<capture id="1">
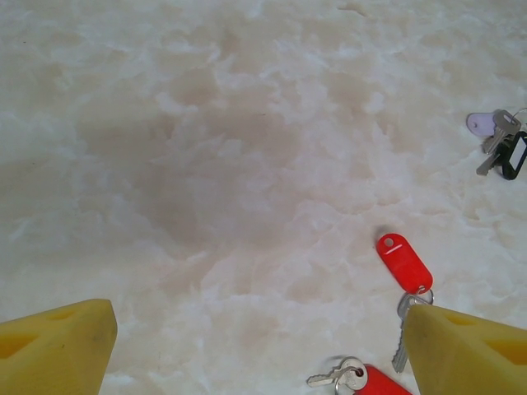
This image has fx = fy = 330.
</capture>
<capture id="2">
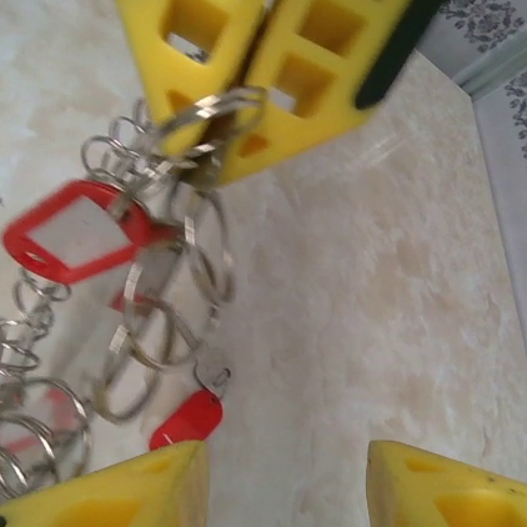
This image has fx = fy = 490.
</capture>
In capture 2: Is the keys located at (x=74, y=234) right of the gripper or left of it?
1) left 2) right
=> 1) left
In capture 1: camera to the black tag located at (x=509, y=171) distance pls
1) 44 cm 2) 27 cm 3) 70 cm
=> 2) 27 cm
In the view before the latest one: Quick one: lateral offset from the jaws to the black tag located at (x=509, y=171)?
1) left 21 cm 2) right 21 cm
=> 2) right 21 cm
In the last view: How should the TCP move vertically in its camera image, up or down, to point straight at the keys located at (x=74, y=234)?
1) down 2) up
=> 2) up
